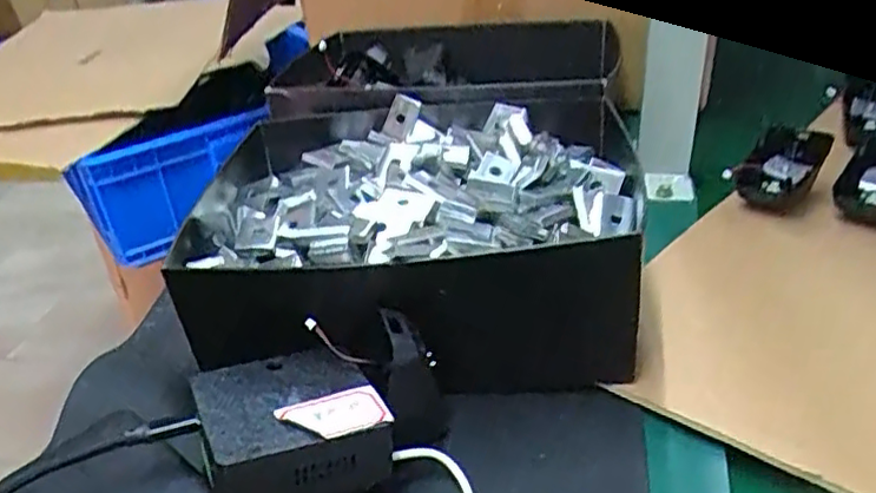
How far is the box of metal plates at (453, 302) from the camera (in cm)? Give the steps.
Edges: (162, 269), (643, 266)
Actual size: about 29.9 cm
Apparent size = sqrt((643 - 162)^2 + (269 - 266)^2) = 481 px
Focal length: about 750 px
Distance from the camera = focal length * actual size / apparent size = 750 * 29.9 / 481 = 46.6 cm
